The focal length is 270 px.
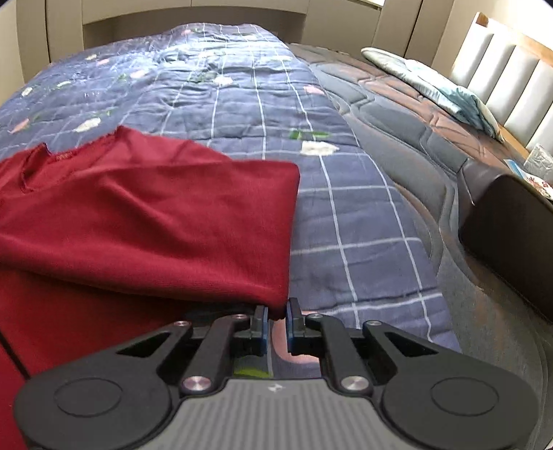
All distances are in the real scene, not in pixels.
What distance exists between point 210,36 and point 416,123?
730 millimetres

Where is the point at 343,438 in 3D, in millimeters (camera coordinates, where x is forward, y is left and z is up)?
(37, -13, -39)

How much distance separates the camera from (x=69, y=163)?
0.856 ft

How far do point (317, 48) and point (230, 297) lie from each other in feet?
4.032

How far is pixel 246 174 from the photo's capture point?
229 millimetres

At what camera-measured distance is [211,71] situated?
1.629 feet

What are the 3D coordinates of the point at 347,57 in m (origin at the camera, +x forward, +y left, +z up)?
(0.993, -0.311, 0.743)

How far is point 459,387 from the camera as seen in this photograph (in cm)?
4.4

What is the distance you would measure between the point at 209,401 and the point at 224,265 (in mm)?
116

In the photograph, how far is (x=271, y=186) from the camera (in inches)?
8.83

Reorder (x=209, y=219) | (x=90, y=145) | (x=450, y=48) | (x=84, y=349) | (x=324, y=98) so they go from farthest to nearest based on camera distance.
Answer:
(x=450, y=48) > (x=324, y=98) > (x=90, y=145) > (x=209, y=219) > (x=84, y=349)

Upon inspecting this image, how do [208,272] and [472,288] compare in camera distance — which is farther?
[472,288]

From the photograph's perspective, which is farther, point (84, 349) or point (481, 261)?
point (481, 261)

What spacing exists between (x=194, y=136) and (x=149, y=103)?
5.58 inches

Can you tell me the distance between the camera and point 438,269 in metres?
0.271

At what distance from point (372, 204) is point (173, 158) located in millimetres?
206

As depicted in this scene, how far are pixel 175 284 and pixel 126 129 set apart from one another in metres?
0.251

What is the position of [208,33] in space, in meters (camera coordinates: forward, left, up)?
(0.778, 0.244, 0.704)

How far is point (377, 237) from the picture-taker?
237 mm

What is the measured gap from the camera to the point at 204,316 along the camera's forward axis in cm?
15.3

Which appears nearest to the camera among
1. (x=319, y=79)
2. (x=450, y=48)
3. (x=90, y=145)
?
(x=90, y=145)

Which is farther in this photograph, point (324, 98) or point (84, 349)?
point (324, 98)

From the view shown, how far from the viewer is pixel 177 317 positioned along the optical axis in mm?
150
